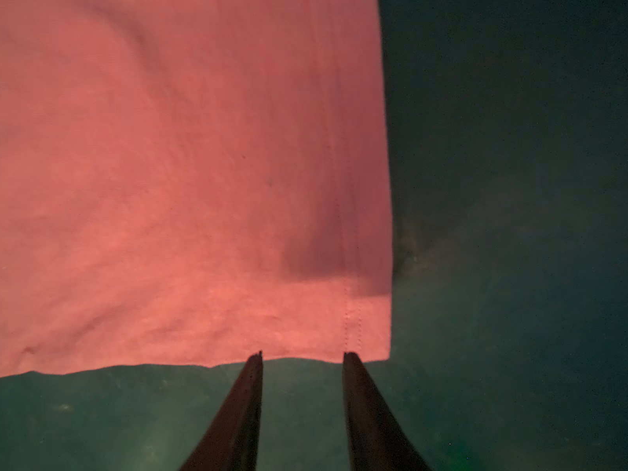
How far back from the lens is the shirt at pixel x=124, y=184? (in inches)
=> 4.1 in.
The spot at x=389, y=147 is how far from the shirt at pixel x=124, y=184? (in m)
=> 0.107 m.
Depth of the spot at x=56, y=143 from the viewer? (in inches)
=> 3.9 in.
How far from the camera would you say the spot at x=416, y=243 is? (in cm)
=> 11.3 cm.
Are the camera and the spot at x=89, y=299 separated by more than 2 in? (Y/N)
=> Y.
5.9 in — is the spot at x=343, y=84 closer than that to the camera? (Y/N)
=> Y.
